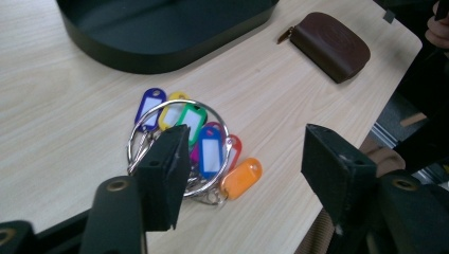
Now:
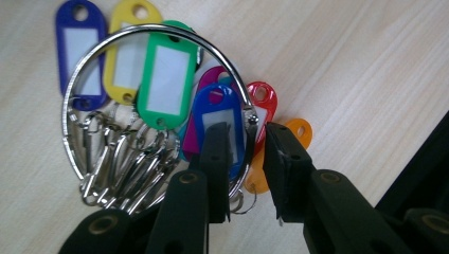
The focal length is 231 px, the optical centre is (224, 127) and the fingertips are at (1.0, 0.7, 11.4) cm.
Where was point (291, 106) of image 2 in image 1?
[250, 154]
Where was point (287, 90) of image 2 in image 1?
[248, 145]
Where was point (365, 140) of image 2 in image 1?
[295, 183]
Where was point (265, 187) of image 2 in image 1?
[235, 195]
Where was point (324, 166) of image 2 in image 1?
[270, 194]
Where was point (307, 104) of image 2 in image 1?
[259, 155]
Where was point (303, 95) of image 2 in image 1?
[257, 150]
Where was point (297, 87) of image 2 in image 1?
[254, 145]
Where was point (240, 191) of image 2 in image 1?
[217, 191]
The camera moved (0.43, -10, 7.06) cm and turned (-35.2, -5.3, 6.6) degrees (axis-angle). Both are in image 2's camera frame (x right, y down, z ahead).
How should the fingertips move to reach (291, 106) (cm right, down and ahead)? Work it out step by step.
Same point in image 1: (250, 154)
Lens distortion: small
Without the rotation = (250, 154) rotated by (35.2, 5.3, -6.6) degrees = (272, -5)
Shift in y = -5 - 106 = -111 px
Pixels from centre = -5 - 127 = -132 px
Depth = (focal length * move down - pixels from centre * move ahead) / shift = (231 * (-10) - (-132) * 7.06) / (-111) = (-2310 - (-931.92)) / (-111) = -1378.08 / (-111) = 12.4 cm
Right of the camera = (x - centre x) * depth / focal length = (291 - 224) * 12.4 / 231 = 3.6 cm
Down from the camera = (y - centre y) * depth / focal length = (106 - 127) * 12.4 / 231 = -1.1 cm
Offset = (right, down, depth) - fingertips = (3.6, -1.1, 12.4) - (1.0, 0.7, 11.4) = (2.6, -1.8, 1.0) cm
Is that point where the fingertips would close? no
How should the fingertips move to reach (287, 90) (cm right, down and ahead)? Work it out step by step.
Same point in image 1: (248, 145)
Lens distortion: small
Without the rotation = (248, 145) rotated by (35.2, 5.3, -6.6) degrees = (269, -16)
Shift in y = -16 - 90 = -106 px
Pixels from centre = -16 - 127 = -143 px
Depth = (focal length * move down - pixels from centre * move ahead) / shift = (231 * (-10) - (-143) * 7.06) / (-106) = (-2310 - (-1009.58)) / (-106) = -1300.42 / (-106) = 12.3 cm
Right of the camera = (x - centre x) * depth / focal length = (287 - 224) * 12.3 / 231 = 3.4 cm
Down from the camera = (y - centre y) * depth / focal length = (90 - 127) * 12.3 / 231 = -2.0 cm
Offset = (right, down, depth) - fingertips = (3.4, -2.0, 12.3) - (1.0, 0.7, 11.4) = (2.4, -2.7, 0.9) cm
Is that point where the fingertips would close? no
